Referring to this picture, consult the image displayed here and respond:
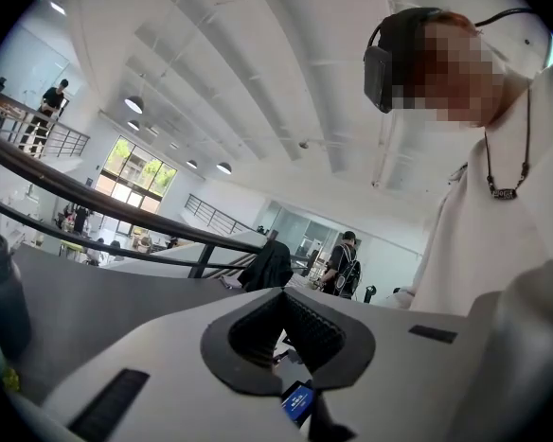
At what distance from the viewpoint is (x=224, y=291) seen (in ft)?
2.549

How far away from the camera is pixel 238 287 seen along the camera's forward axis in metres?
0.876

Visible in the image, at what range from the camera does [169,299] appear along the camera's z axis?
475mm

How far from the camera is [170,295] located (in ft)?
1.636

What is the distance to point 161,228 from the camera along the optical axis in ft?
1.837

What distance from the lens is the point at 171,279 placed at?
1.980 feet
